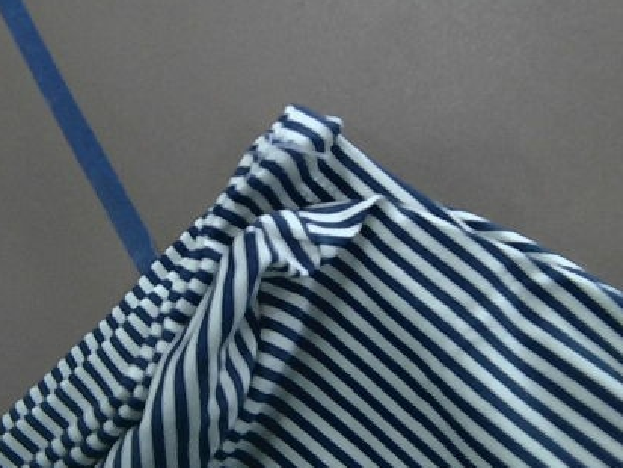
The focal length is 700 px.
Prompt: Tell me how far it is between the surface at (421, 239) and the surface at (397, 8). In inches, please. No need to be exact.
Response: 3 in

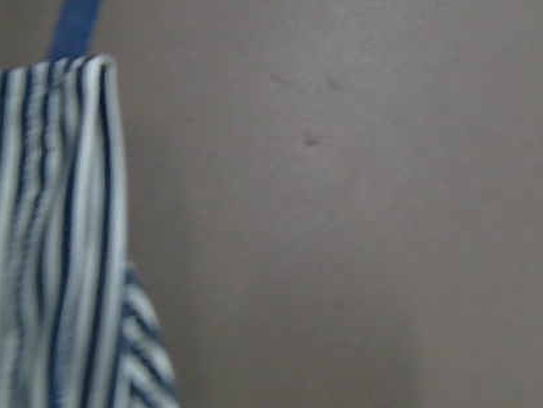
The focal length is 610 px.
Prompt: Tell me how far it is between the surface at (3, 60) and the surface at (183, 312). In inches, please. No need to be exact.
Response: 3 in

